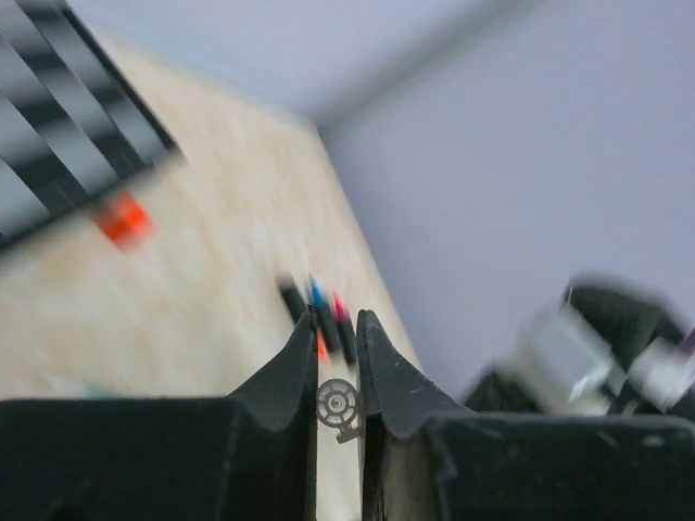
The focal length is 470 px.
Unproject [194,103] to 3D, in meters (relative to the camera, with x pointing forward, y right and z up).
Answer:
(0.549, -0.180, 0.185)

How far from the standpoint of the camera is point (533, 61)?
740 mm

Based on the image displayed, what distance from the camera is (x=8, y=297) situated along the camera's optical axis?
282 millimetres

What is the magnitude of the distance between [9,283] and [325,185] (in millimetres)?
524

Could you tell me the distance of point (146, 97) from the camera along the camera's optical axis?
1.570ft

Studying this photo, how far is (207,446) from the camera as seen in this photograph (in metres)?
0.036

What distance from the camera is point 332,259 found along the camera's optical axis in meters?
0.669

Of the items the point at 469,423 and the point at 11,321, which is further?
the point at 11,321

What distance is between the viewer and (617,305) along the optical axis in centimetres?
29.2

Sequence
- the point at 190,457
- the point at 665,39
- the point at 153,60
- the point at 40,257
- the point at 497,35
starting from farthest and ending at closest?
the point at 497,35 > the point at 665,39 > the point at 153,60 > the point at 40,257 > the point at 190,457

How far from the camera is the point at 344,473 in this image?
18.90 inches

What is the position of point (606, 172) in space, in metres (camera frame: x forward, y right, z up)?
(0.702, 0.387, 0.132)

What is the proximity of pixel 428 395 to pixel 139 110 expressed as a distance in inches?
15.87

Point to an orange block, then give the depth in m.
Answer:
[124,219], 0.353 m

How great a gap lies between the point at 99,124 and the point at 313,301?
0.298 m

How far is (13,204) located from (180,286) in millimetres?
154

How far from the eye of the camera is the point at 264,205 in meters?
0.580

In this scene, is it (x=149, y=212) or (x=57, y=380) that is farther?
(x=149, y=212)
